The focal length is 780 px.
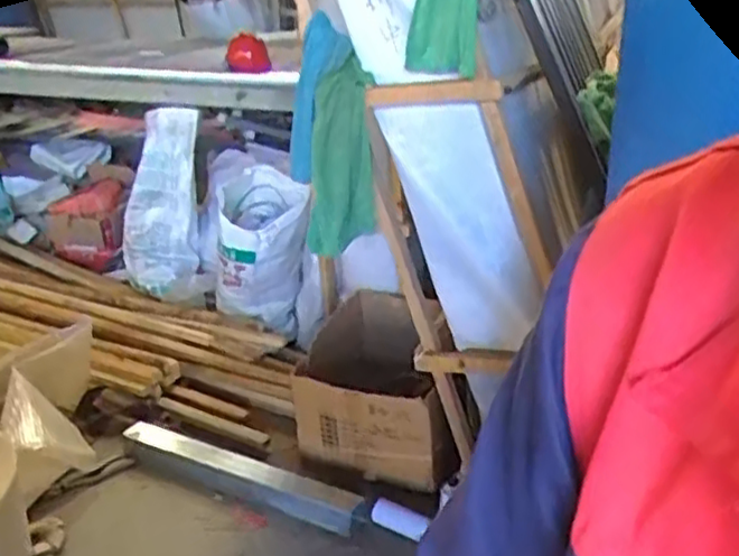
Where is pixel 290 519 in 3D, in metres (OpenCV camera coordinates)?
(-0.186, 0.567, 1.826)

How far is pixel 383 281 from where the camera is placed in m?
2.391

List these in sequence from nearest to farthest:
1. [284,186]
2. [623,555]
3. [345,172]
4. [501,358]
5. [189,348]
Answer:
[623,555], [345,172], [501,358], [284,186], [189,348]

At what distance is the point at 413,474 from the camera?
1883 mm

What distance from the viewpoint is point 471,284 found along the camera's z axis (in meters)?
1.530

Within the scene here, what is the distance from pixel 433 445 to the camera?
181.0 centimetres

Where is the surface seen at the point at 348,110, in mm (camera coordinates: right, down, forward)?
(-38, -304, 1409)

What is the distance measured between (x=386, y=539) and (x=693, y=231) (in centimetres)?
170.0

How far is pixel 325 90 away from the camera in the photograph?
1402 millimetres

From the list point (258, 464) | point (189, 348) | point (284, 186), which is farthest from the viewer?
point (189, 348)

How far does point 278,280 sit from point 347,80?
3.493 ft

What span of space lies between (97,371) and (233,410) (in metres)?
0.572

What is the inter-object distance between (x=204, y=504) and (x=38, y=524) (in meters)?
0.391

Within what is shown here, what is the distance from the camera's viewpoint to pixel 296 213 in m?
2.315

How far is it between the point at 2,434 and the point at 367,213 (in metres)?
1.204

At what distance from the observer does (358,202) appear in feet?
4.837

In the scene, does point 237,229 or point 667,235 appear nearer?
point 667,235

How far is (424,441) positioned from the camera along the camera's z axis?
1.855m

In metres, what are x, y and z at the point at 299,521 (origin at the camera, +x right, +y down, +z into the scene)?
(-0.164, 0.570, 1.816)

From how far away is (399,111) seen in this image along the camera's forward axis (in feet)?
4.581

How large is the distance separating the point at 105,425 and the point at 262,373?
1.718 feet

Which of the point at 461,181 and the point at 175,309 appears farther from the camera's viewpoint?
the point at 175,309
